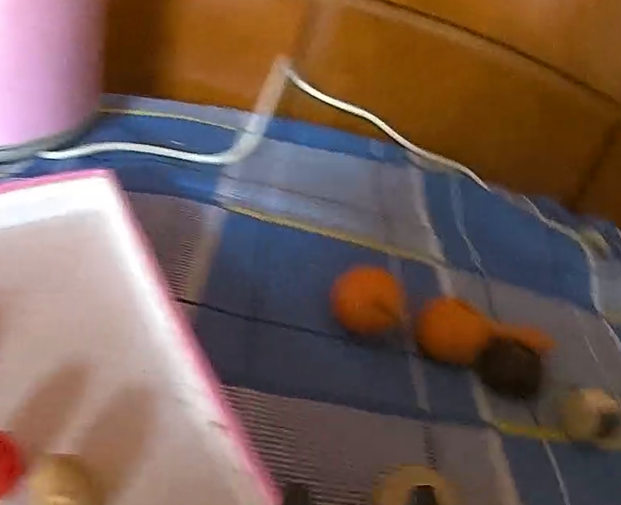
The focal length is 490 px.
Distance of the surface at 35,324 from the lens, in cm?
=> 22.2
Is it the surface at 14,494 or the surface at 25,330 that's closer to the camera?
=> surface at 14,494
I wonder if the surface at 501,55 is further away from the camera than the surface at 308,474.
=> yep
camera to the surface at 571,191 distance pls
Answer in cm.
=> 59.8
